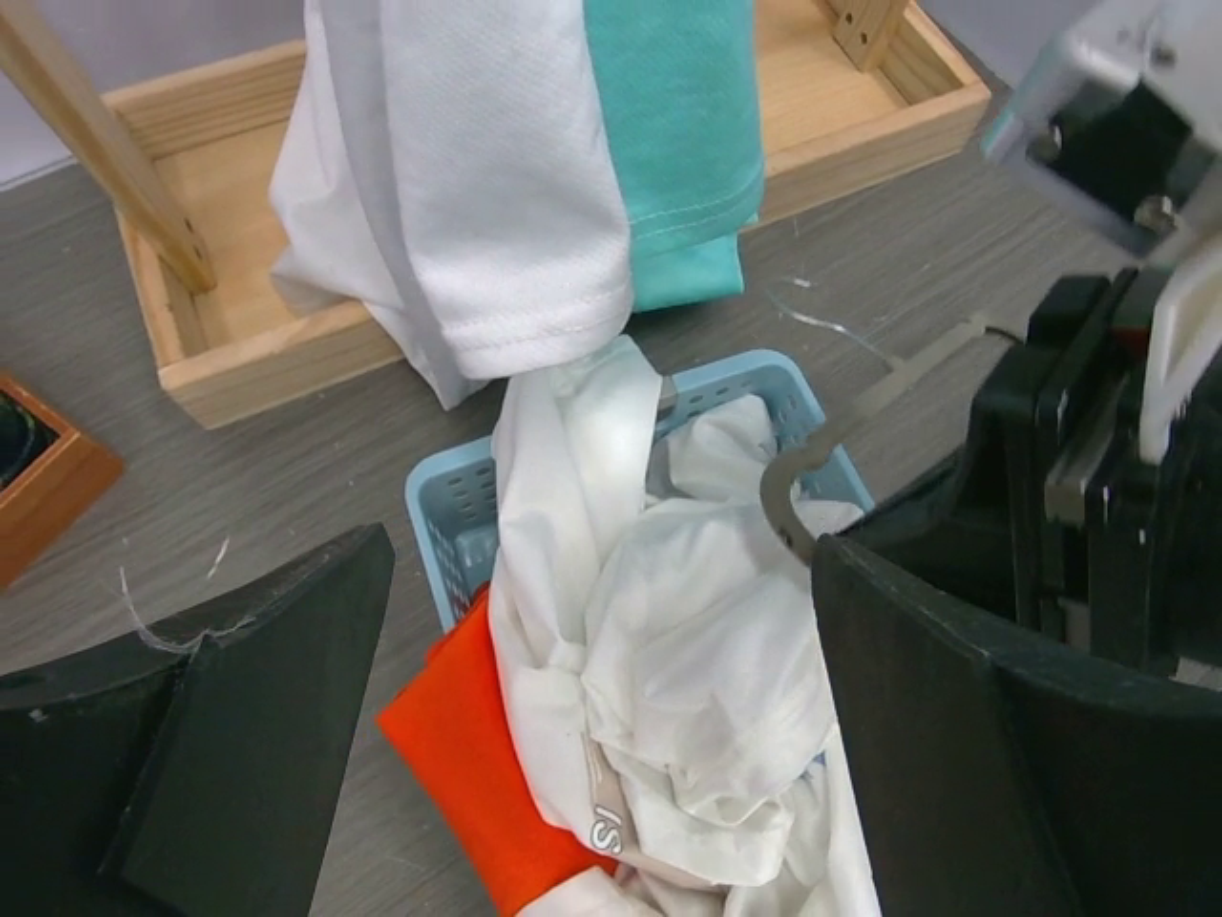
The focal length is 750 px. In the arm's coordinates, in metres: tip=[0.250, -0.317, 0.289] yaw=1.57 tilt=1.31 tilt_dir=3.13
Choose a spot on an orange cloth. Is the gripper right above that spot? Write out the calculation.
Orange cloth: pixel (447, 726)
Where the gripper would land: (587, 675)
Offset right in the image: about -0.054 m
Offset up in the image: about -0.019 m
Image right, in the arm's axes = (cos(yaw), sin(yaw)) = (cos(1.57), sin(1.57)) = (0.001, 1.000)
Image up, in the arm's axes = (-sin(yaw), cos(yaw)) = (-1.000, 0.001)
Move = offset right * image right + offset up * image up = -0.054 * (0.001, 1.000) + (-0.019) * (-1.000, 0.001) = (0.019, -0.054) m
Goal = tip + move = (0.250, -0.317) + (0.019, -0.054) = (0.269, -0.371) m
Length of the move = sqrt(0.019^2 + (-0.054)^2) = 0.057 m
Lined up (within 0.02 m)? 0.057 >= 0.02, so no
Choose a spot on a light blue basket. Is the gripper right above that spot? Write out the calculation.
Light blue basket: pixel (451, 486)
Where the gripper would land: (587, 675)
Offset right in the image: about -0.069 m
Offset up in the image: about 0.099 m
Image right, in the arm's axes = (cos(yaw), sin(yaw)) = (cos(1.57), sin(1.57)) = (0.001, 1.000)
Image up, in the arm's axes = (-sin(yaw), cos(yaw)) = (-1.000, 0.001)
Move = offset right * image right + offset up * image up = -0.069 * (0.001, 1.000) + 0.099 * (-1.000, 0.001) = (-0.099, -0.069) m
Goal = tip + move = (0.250, -0.317) + (-0.099, -0.069) = (0.151, -0.386) m
Length of the move = sqrt((-0.099)^2 + (-0.069)^2) = 0.121 m
Lined up (within 0.02 m)? 0.121 >= 0.02, so no
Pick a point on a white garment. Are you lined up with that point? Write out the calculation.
White garment: pixel (447, 191)
Where the gripper would land: (587, 675)
Offset right in the image: about -0.038 m
Offset up in the image: about 0.086 m
Image right, in the arm's axes = (cos(yaw), sin(yaw)) = (cos(1.57), sin(1.57)) = (0.001, 1.000)
Image up, in the arm's axes = (-sin(yaw), cos(yaw)) = (-1.000, 0.001)
Move = offset right * image right + offset up * image up = -0.038 * (0.001, 1.000) + 0.086 * (-1.000, 0.001) = (-0.086, -0.038) m
Goal = tip + move = (0.250, -0.317) + (-0.086, -0.038) = (0.164, -0.355) m
Length of the move = sqrt((-0.086)^2 + (-0.038)^2) = 0.094 m
Lined up (within 0.02 m)? 0.094 >= 0.02, so no
